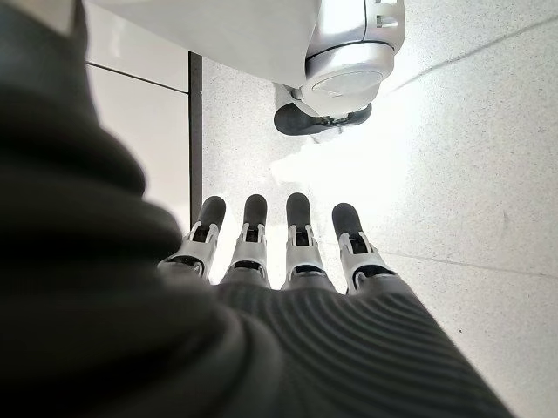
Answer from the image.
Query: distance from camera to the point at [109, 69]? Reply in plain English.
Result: The point at [109, 69] lies at roughly 35.8 centimetres from the camera.
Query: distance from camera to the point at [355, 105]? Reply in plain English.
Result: The point at [355, 105] lies at roughly 30.2 centimetres from the camera.
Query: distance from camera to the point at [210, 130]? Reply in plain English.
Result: The point at [210, 130] lies at roughly 62.1 centimetres from the camera.
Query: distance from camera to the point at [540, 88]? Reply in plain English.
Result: The point at [540, 88] lies at roughly 44.6 centimetres from the camera.
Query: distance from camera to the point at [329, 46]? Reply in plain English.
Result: The point at [329, 46] lies at roughly 20.5 centimetres from the camera.
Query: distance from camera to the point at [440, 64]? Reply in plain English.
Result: The point at [440, 64] lies at roughly 48.0 centimetres from the camera.
